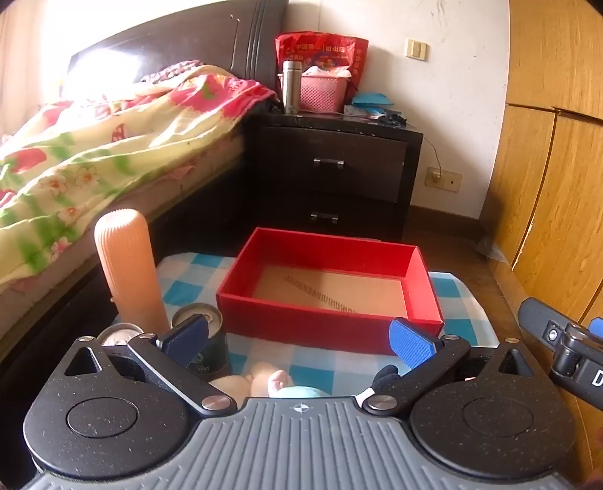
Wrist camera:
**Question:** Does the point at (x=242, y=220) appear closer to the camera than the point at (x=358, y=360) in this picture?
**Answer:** nope

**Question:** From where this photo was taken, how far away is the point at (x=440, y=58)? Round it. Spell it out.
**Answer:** eighty-seven centimetres

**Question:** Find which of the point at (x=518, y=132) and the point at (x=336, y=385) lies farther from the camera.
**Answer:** the point at (x=518, y=132)

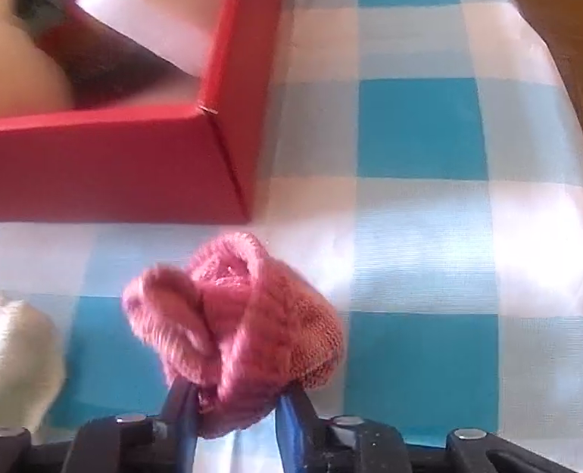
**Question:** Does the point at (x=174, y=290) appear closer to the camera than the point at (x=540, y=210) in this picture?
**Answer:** yep

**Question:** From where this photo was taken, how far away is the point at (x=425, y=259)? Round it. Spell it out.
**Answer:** twenty-one centimetres

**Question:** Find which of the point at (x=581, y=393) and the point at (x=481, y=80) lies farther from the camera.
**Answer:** the point at (x=481, y=80)

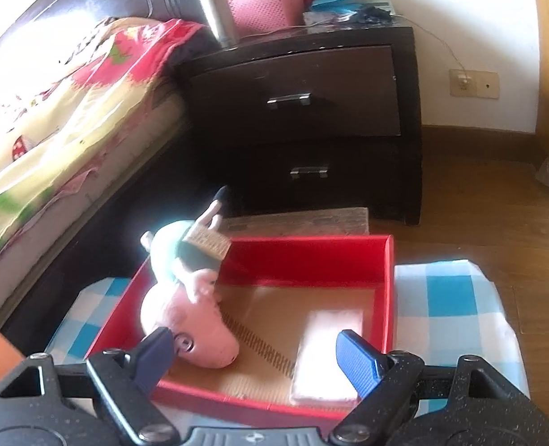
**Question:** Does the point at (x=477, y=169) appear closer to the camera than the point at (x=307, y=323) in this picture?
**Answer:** nope

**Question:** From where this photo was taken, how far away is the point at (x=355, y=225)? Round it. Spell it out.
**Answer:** forty-eight centimetres

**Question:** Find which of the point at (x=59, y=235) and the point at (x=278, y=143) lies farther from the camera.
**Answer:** the point at (x=278, y=143)

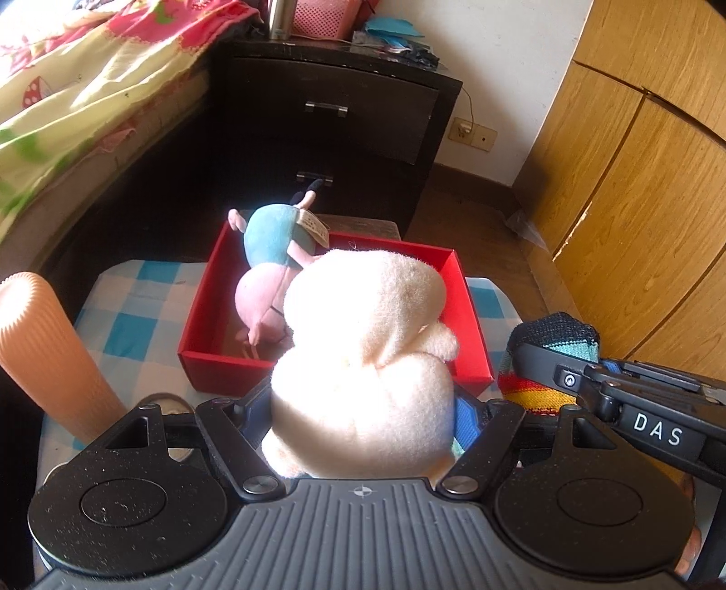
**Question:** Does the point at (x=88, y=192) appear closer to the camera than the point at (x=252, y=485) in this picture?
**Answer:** nope

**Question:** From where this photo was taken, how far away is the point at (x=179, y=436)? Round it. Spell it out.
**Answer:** eight centimetres

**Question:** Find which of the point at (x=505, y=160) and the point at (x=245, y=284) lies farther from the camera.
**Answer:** the point at (x=505, y=160)

